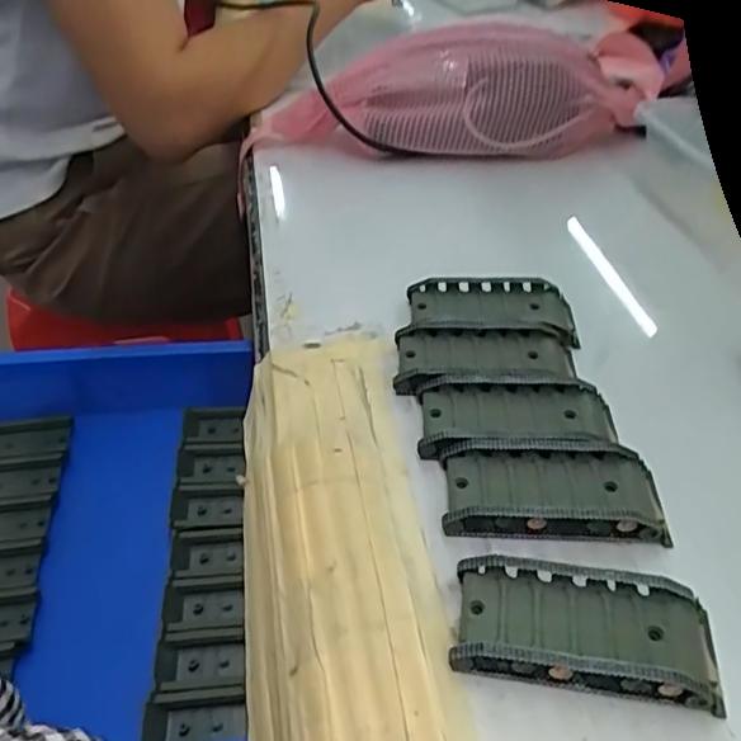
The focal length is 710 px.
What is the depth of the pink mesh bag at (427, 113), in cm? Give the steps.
Endpoints: (242, 143), (663, 66)
Actual size ≈ 34.0 cm
Size in pixels = √((663 - 242)² + (143 - 66)²) = 428 px
Depth = focal length · actual size / size in pixels = 710 · 34.0 / 428 = 56.4 cm
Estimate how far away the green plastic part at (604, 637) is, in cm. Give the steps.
Endpoints: (461, 605), (715, 652)
Actual size ≈ 9.8 cm
Size in pixels = √((715 - 461)² + (652 - 605)²) = 258 px
Depth = focal length · actual size / size in pixels = 710 · 9.8 / 258 = 27.0 cm
